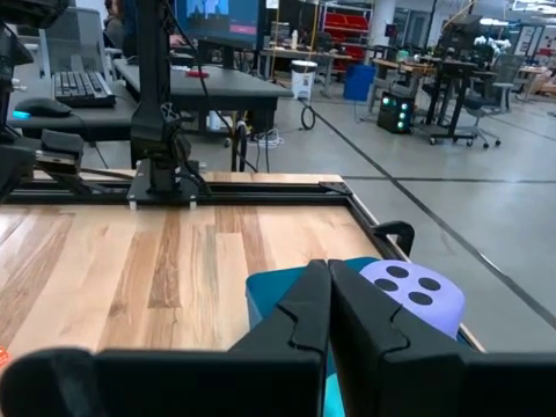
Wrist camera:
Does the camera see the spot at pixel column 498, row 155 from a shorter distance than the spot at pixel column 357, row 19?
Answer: yes
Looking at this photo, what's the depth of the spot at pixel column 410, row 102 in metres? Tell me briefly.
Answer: Roughly 4.57 meters from the viewpoint.
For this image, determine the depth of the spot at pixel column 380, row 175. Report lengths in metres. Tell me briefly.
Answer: I'd say 3.43 meters.
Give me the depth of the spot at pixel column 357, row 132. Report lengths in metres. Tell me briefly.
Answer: The camera is 4.73 meters from the spot at pixel column 357, row 132.
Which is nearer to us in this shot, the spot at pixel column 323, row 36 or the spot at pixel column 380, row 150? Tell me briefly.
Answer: Looks like the spot at pixel column 380, row 150.
